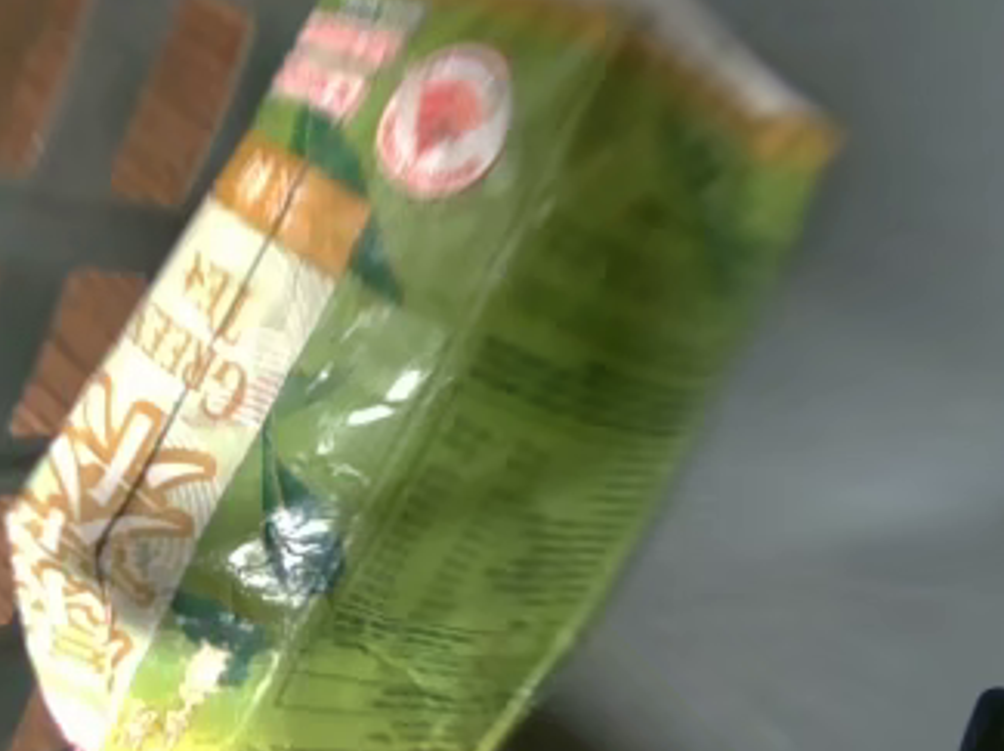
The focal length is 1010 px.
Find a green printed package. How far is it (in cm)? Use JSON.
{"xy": [350, 483], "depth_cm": 10.4}
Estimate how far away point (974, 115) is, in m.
0.124
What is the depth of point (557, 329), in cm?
10.0
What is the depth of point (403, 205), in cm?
10.0
